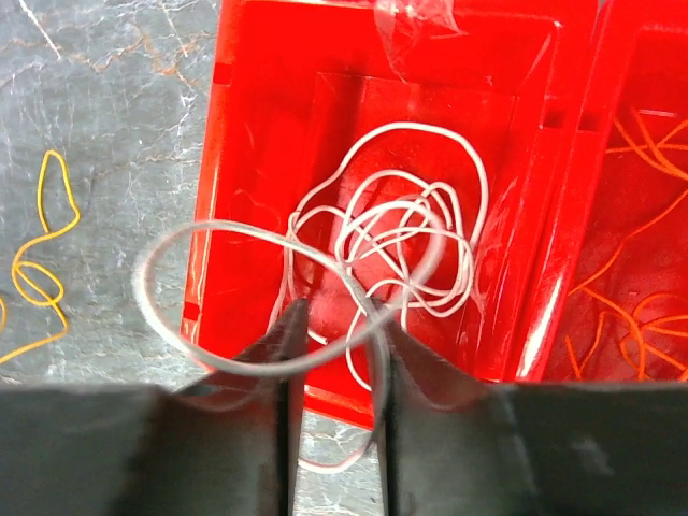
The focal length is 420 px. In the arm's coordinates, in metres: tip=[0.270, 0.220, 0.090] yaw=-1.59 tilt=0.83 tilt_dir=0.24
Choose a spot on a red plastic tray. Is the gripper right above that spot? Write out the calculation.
Red plastic tray: at (304, 80)
Going straight down, the gripper lands at: (373, 282)
Error right in the image ≈ -0.027 m
Error up in the image ≈ 0.097 m
Image right, in the arm's axes = (cos(yaw), sin(yaw)) = (cos(-1.59), sin(-1.59)) = (-0.019, -1.000)
Image up, in the arm's axes = (-sin(yaw), cos(yaw)) = (1.000, -0.019)
Move = error right × image right + error up × image up = -0.027 × (-0.019, -1.000) + 0.097 × (1.000, -0.019) = (0.098, 0.025) m
Goal = tip + move = (0.270, 0.220) + (0.098, 0.025) = (0.368, 0.245) m
Length of the move = √(0.098² + 0.025²) = 0.101 m
Lined up (within 0.02 m)? 0.101 ≥ 0.02, so no
